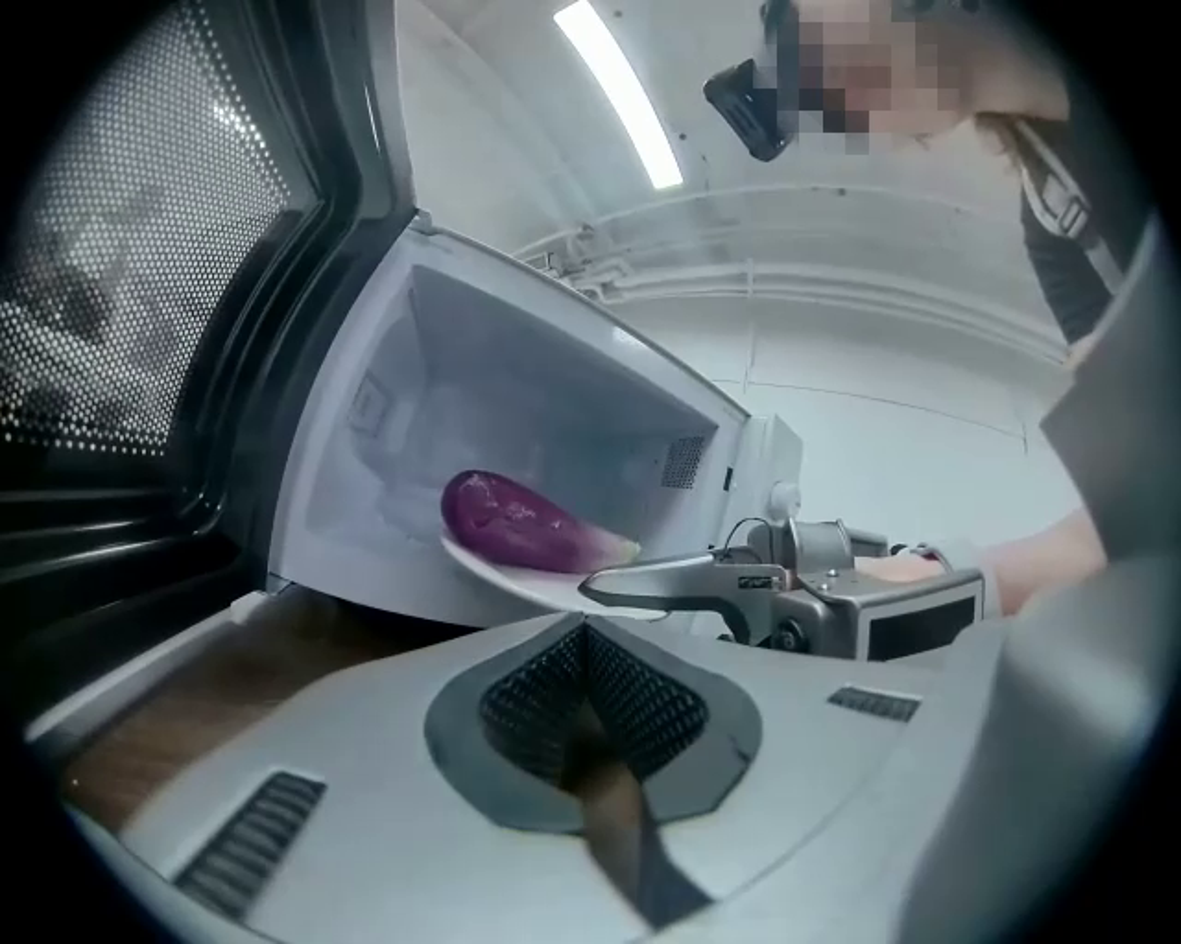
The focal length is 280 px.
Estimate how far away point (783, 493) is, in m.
0.241
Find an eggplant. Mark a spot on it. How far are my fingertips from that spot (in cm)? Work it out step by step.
Where the fingertips would meet: at (610, 600), depth: about 11.0 cm
Eggplant: at (508, 517), depth: about 15.0 cm
Ahead = object depth - fingertip depth = 15.0 - 11.0 = 4.0 cm
Right of the fingertips: about -5.4 cm
Down from the fingertips: about -2.8 cm
Distance = sqrt(ahead^2 + right^2 + down^2) = sqrt(4.0^2 + (-5.4)^2 + (-2.8)^2) = 7.3 cm
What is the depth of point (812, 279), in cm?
140.5
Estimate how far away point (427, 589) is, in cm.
14.8
